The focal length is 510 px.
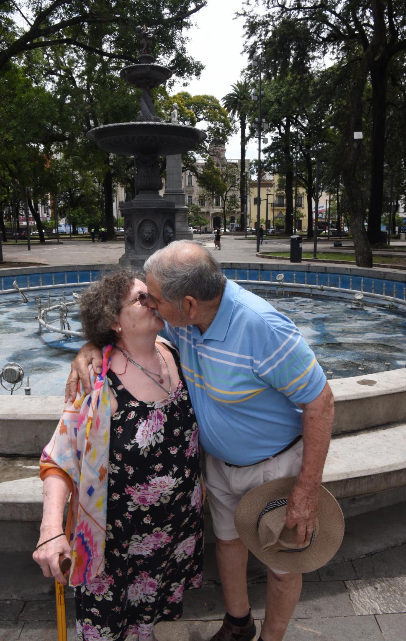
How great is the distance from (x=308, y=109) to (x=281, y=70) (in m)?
18.6

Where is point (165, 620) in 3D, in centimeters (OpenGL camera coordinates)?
(-16, -127, -216)

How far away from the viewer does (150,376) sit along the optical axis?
198 cm

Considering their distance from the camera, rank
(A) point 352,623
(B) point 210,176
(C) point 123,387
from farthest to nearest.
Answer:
1. (B) point 210,176
2. (A) point 352,623
3. (C) point 123,387

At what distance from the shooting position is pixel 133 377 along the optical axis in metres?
1.95

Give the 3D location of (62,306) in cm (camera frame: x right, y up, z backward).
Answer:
(-204, 20, -742)

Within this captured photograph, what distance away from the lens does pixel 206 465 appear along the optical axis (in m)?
2.21

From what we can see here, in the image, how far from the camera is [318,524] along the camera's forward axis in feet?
6.66

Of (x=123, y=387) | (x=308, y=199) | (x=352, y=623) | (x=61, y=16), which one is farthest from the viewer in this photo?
(x=308, y=199)

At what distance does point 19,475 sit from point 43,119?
58.2 ft

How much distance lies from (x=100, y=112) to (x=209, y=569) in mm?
18932

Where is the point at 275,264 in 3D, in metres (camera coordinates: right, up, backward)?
(2.17, 1.68, -15.27)

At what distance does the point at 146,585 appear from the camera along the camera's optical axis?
2.01m

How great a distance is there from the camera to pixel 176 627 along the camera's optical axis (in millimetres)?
2303

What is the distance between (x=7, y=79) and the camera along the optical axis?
21.3m

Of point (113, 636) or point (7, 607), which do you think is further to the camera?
point (7, 607)

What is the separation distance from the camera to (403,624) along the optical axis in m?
2.25

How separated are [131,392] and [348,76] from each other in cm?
2073

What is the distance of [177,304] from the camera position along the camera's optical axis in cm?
189

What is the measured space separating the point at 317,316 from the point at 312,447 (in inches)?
294

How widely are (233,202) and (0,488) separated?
243ft

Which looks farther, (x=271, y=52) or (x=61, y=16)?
(x=271, y=52)
